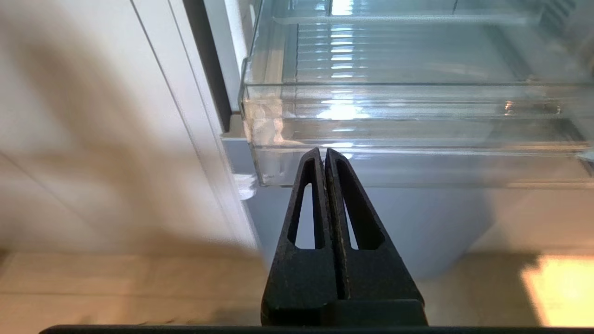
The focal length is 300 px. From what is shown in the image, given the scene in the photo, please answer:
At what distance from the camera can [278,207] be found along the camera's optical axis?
2.111 ft

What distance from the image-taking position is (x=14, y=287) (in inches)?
43.75

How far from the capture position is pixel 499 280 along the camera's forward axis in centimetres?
104.5

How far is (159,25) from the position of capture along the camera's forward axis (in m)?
0.421

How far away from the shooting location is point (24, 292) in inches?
43.37

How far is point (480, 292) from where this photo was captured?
3.373ft

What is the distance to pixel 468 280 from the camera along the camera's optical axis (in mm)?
1055

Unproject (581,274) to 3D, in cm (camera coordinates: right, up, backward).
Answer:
(98.3, -36.9, -102.9)

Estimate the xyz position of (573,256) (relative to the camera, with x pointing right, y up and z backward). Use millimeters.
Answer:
(979, -315, -1051)

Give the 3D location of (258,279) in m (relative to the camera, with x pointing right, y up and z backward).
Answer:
(-0.144, -0.398, -1.070)

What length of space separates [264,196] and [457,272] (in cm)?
84.4

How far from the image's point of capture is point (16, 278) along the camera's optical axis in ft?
3.701

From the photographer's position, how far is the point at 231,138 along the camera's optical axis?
49.2cm
